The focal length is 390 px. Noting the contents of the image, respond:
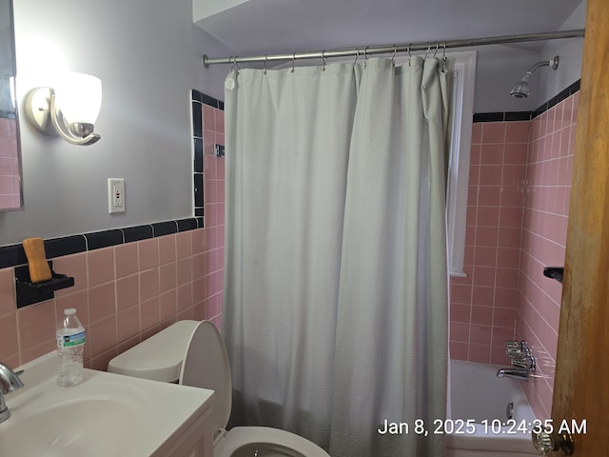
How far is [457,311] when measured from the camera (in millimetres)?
2518

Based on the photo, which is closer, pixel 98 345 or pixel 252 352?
pixel 98 345

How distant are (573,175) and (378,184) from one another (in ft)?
2.89

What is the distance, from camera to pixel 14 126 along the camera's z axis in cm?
102

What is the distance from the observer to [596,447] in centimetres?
62

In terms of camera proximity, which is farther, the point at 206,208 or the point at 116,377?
the point at 206,208

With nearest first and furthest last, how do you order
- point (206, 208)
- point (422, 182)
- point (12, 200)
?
point (12, 200) < point (422, 182) < point (206, 208)

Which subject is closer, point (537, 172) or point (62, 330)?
point (62, 330)

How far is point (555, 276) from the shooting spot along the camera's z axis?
1.43m

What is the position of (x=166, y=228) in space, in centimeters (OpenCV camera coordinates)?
(-58, 0, 162)

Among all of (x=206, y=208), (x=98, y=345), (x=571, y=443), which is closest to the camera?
(x=571, y=443)

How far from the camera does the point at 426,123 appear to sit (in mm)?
1580

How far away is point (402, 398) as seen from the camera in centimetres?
164

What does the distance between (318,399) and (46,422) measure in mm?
1153

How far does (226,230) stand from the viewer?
1.90m

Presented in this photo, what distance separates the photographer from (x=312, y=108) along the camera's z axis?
1.72 m

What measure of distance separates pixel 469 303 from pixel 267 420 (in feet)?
4.72

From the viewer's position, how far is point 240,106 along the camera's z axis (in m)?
1.83

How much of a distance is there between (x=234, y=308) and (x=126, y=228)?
2.41 ft

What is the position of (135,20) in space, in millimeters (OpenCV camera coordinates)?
(-632, -779, 1447)

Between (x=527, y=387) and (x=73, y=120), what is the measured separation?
247cm

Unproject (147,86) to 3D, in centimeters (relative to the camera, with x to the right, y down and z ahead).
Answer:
(-62, -56, 152)

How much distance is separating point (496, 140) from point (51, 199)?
2.31m
